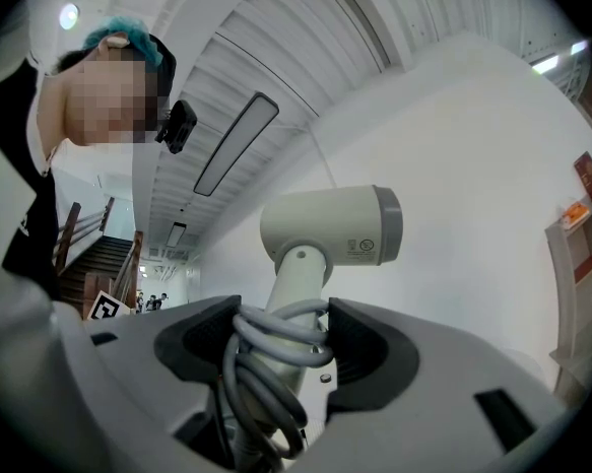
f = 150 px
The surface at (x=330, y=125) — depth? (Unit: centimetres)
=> I'd estimate 115.1 centimetres.
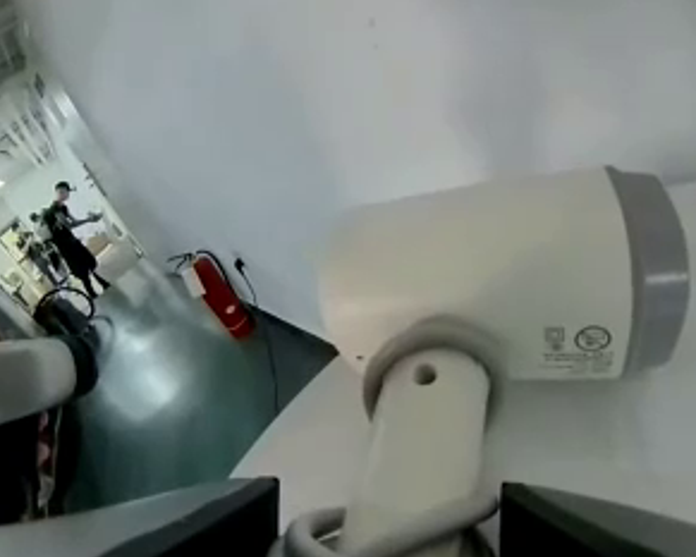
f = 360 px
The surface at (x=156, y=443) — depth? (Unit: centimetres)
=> I'd estimate 152.0 centimetres.
